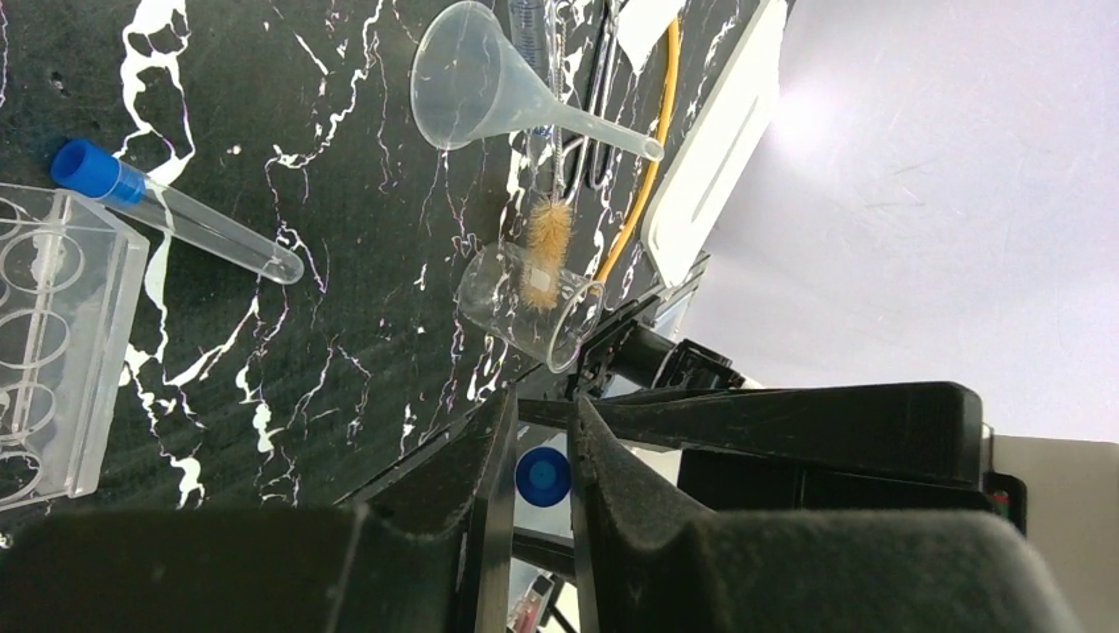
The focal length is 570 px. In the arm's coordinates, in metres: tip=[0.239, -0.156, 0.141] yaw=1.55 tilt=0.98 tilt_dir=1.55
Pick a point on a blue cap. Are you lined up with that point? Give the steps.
Blue cap: pixel (87, 170)
Where the gripper would land, going straight down: (243, 219)
Gap right in the picture ≈ -0.032 m
Gap up in the picture ≈ 0.040 m
Picture right, in the arm's axes = (cos(yaw), sin(yaw)) = (cos(1.55), sin(1.55)) = (0.021, 1.000)
Picture up, in the arm's axes = (-sin(yaw), cos(yaw)) = (-1.000, 0.021)
Move = gap right × picture right + gap up × picture up = -0.032 × (0.021, 1.000) + 0.040 × (-1.000, 0.021) = (-0.041, -0.031) m
Goal = tip + move = (0.239, -0.156) + (-0.041, -0.031) = (0.198, -0.187) m
Length of the move = √((-0.041)² + (-0.031)²) = 0.051 m
Lined up (within 0.02 m)? 0.051 ≥ 0.02, so no
